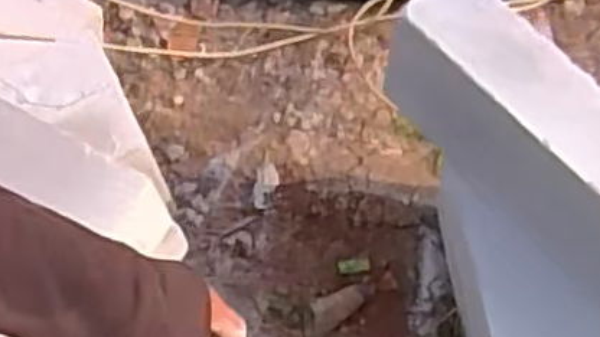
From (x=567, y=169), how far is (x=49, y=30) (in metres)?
0.83

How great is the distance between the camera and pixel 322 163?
4.554 feet

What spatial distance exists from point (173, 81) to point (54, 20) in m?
0.21

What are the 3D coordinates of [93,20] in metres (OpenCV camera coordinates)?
(-0.329, -0.235, 1.450)

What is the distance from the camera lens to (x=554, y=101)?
3.301 ft

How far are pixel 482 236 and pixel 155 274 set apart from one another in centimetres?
62.5

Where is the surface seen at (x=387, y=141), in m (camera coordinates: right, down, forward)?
(0.129, -0.040, 1.392)

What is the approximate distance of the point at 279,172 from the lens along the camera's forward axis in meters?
1.38

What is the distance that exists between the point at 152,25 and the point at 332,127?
0.37 metres

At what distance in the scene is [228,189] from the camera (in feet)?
4.52

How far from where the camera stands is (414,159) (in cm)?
138.4

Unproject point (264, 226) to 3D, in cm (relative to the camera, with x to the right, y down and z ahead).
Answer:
(-5.3, 8.6, 135.8)

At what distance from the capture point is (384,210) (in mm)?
1361

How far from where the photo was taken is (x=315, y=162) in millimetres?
1387

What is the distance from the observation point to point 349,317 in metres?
1.30

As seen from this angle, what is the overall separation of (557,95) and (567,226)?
0.465 feet

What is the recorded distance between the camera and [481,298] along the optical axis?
3.737ft
